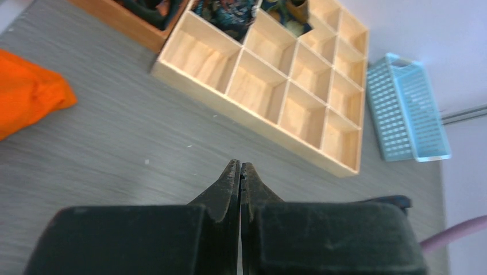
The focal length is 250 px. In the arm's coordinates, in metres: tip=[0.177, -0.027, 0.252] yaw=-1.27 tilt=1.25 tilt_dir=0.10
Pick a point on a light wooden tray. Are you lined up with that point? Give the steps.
Light wooden tray: at (283, 82)
Where the gripper would land, going straight down: (152, 198)
Error right in the picture: about 0.213 m
Error up in the picture: about 0.228 m
Picture right, in the arm's axes = (cos(yaw), sin(yaw)) = (cos(-1.27), sin(-1.27)) = (0.296, -0.955)
Picture up, in the arm's axes = (-sin(yaw), cos(yaw)) = (0.955, 0.296)
Move = error right * picture right + error up * picture up = 0.213 * (0.296, -0.955) + 0.228 * (0.955, 0.296) = (0.281, -0.136) m
Target = tip + move = (0.177, -0.027) + (0.281, -0.136) = (0.458, -0.163) m
Distance to move = sqrt(0.281^2 + (-0.136)^2) = 0.312 m
Lined up (within 0.02 m)? 0.312 >= 0.02, so no
